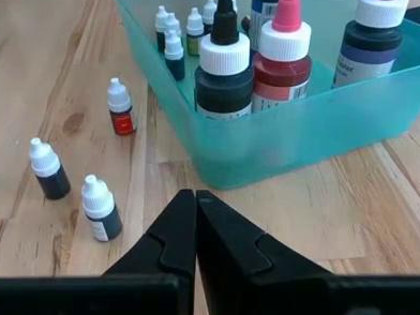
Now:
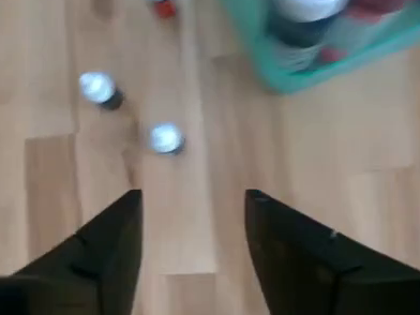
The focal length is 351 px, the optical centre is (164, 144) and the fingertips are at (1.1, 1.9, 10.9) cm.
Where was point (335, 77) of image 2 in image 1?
[272, 178]
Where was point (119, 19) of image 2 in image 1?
[83, 135]
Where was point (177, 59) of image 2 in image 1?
[127, 163]
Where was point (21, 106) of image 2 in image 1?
out of view
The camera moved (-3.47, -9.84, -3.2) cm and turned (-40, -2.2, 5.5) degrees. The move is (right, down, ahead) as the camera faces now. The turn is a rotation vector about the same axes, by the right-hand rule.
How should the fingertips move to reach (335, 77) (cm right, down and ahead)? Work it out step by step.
In image 1: (272, 178)
Lens distortion: small
Without the rotation = (272, 178) rotated by (40, 2.2, -5.5) degrees = (303, -114)
Parallax in y = -114 − 77 = -191 px
Pixels from centre = -114 − 144 = -258 px
Depth = (focal length × move down − pixels from centre × move ahead) ÷ parallax = (351 × (-9.84) − (-258) × (-3.2)) ÷ (-191) = (-3453.84 − 825.6) ÷ (-191) = -4279.44 ÷ (-191) = 22.4 cm
Right of the camera = (x − centre x) × depth ÷ focal length = (335 − 164) × 22.4 ÷ 351 = 10.9 cm
Down from the camera = (y − centre y) × depth ÷ focal length = (77 − 144) × 22.4 ÷ 351 = -4.3 cm
From the fingertips = (right, down, depth) − fingertips = (10.9, -4.3, 22.4) − (1.1, 1.9, 10.9) = (9.8, -6.2, 11.5) cm
Is that point where the fingertips would close? no
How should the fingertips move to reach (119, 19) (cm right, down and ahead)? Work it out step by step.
In image 1: (83, 135)
Lens distortion: small
Without the rotation = (83, 135) rotated by (40, 2.2, -5.5) degrees = (59, -152)
Parallax in y = -152 − 19 = -171 px
Pixels from centre = -152 − 144 = -296 px
Depth = (focal length × move down − pixels from centre × move ahead) ÷ parallax = (351 × (-9.84) − (-296) × (-3.2)) ÷ (-171) = (-3453.84 − 947.2) ÷ (-171) = -4401.04 ÷ (-171) = 25.7 cm
Right of the camera = (x − centre x) × depth ÷ focal length = (119 − 164) × 25.7 ÷ 351 = -3.3 cm
Down from the camera = (y − centre y) × depth ÷ focal length = (19 − 144) × 25.7 ÷ 351 = -9.2 cm
From the fingertips = (right, down, depth) − fingertips = (-3.3, -9.2, 25.7) − (1.1, 1.9, 10.9) = (-4.4, -11.1, 14.8) cm
Is that point where the fingertips would close? no
